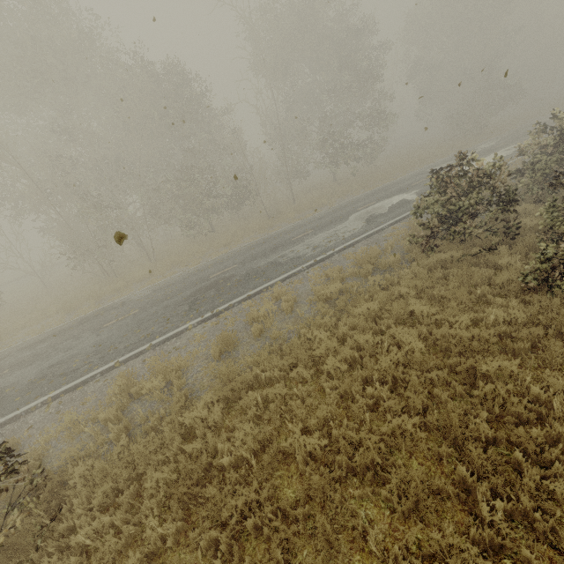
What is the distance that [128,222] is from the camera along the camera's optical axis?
20.7 metres

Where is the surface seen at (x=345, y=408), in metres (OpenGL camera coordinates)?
(1.28, -2.54, -5.66)

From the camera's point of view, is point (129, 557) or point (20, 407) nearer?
point (129, 557)

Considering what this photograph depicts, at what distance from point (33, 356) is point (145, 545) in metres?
10.6

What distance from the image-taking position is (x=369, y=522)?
154 inches

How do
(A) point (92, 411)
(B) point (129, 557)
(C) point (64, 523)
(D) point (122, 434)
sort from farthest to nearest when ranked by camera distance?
1. (A) point (92, 411)
2. (D) point (122, 434)
3. (C) point (64, 523)
4. (B) point (129, 557)

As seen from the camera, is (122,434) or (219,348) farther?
(219,348)

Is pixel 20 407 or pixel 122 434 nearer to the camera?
pixel 122 434

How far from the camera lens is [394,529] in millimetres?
3779

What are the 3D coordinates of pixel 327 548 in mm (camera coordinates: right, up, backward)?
(589, -3462, -3662)

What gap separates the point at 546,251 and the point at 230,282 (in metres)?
10.4

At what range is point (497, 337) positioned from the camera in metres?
5.94

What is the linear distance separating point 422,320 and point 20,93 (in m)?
23.7

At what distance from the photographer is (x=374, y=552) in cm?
363

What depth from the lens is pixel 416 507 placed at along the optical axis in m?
3.91

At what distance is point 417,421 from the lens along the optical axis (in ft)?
14.4

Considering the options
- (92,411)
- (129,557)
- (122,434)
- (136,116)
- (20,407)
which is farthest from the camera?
(136,116)

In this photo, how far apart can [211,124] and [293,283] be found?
59.0ft

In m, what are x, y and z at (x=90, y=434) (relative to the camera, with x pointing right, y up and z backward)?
(-4.65, -3.68, -6.84)

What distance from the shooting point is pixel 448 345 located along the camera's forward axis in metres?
6.16
